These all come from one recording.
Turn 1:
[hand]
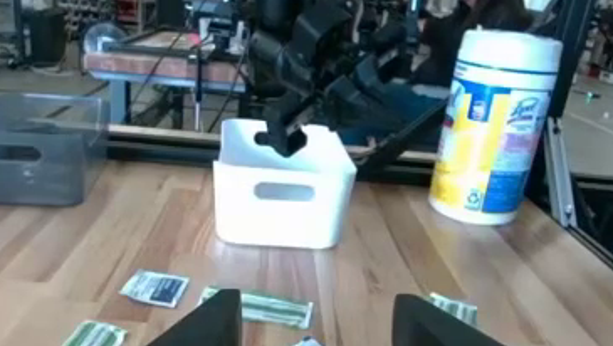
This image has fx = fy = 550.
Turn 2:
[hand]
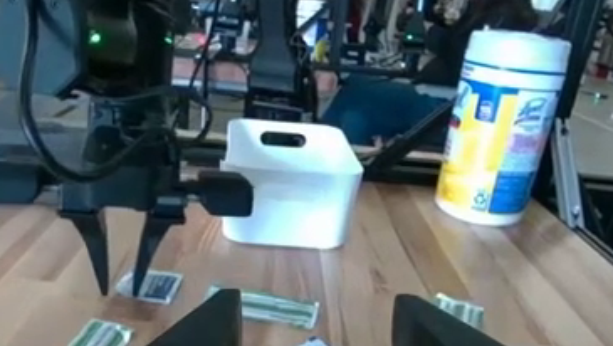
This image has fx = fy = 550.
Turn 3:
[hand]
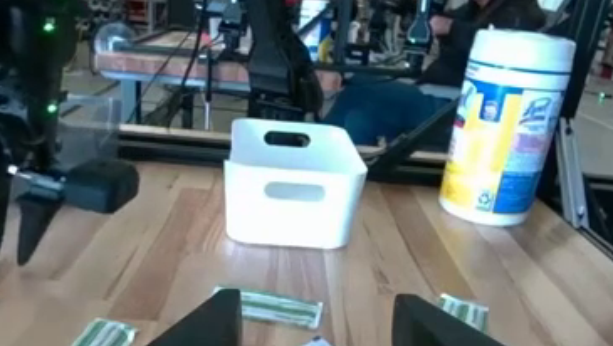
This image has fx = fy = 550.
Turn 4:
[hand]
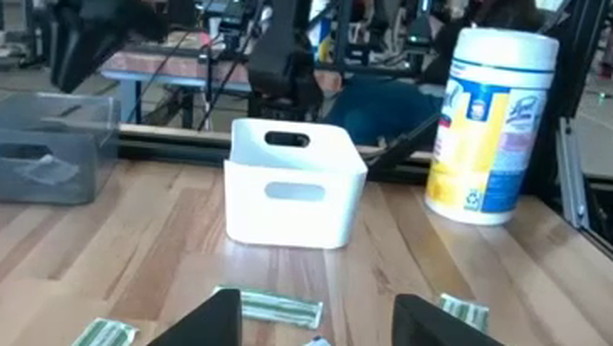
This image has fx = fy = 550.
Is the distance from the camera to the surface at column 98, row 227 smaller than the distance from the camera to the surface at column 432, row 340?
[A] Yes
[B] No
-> B
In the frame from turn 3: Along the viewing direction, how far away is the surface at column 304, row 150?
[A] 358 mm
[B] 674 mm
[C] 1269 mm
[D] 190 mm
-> B
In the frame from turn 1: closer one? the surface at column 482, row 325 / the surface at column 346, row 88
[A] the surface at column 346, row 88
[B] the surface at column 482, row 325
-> B
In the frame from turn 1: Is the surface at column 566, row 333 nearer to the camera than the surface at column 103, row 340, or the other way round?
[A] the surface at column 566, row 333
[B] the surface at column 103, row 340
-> B
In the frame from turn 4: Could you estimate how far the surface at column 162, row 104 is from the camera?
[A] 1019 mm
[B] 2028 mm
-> B
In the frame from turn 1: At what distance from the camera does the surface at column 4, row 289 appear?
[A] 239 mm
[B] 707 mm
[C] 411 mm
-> C
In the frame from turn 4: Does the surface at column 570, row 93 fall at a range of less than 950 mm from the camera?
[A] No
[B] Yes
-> B
